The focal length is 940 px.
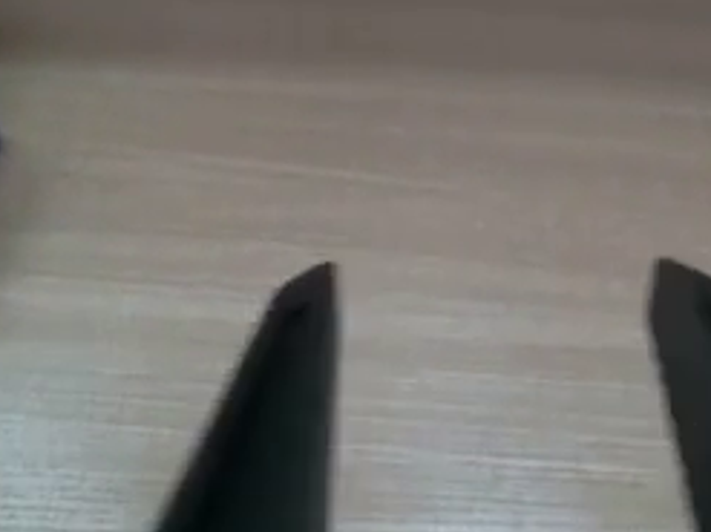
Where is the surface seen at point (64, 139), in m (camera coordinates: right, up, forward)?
(-0.133, 0.057, 0.448)

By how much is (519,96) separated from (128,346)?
0.22 m

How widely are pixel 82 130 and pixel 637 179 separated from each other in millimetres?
258

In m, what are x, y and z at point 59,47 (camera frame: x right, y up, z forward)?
(-0.144, 0.106, 0.481)

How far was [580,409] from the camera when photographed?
0.37 meters

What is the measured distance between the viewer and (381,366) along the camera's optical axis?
38.0 cm

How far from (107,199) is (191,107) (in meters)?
0.06

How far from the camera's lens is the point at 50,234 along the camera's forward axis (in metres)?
0.42

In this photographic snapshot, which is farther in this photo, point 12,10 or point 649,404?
point 12,10

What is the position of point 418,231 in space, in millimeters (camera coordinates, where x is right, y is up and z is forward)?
(29, 14, 415)

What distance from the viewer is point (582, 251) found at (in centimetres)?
40.7

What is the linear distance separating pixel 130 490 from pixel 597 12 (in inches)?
12.84

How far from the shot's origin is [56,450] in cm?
36.4

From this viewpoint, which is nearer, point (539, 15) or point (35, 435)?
point (35, 435)

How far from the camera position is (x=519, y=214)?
1.372 feet

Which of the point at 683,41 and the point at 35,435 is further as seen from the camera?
the point at 683,41

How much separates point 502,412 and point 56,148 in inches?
9.35

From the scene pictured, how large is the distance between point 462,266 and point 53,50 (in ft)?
0.76

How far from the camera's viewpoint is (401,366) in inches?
14.96

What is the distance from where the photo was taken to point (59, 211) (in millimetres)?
425

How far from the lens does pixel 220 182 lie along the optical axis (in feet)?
1.42
